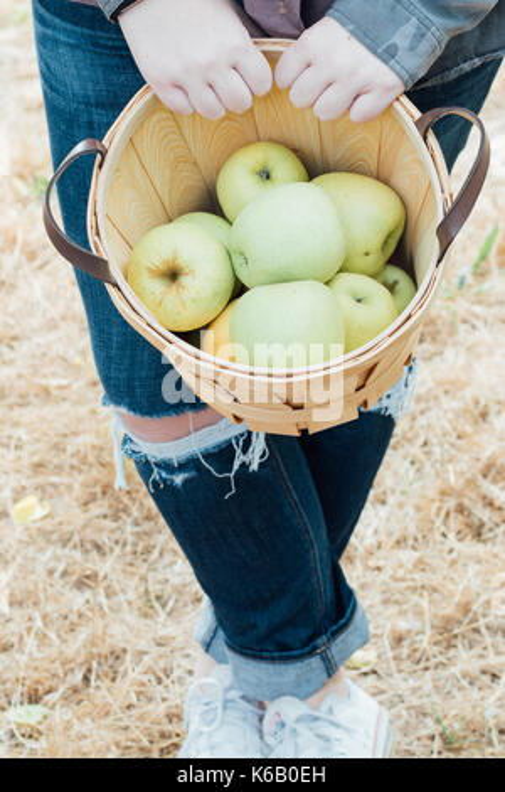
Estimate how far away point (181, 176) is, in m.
1.215
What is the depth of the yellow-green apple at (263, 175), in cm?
126.4
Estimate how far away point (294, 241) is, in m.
1.216
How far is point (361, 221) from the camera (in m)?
1.253
